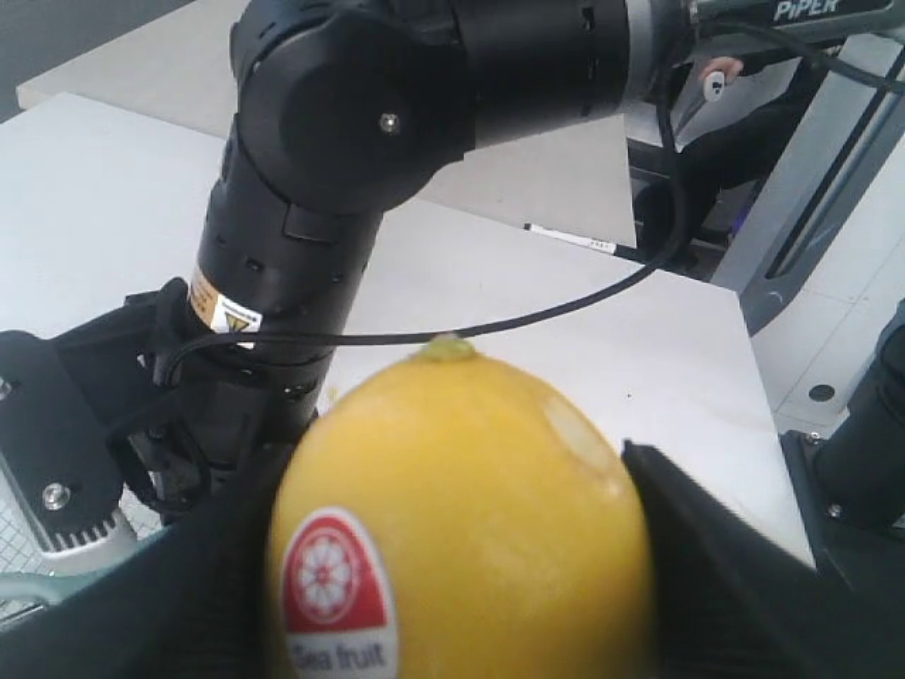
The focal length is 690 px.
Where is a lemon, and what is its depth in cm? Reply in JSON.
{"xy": [465, 524], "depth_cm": 8.0}
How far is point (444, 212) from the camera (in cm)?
70.3
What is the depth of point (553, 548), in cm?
8.1
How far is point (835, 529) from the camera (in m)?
0.487
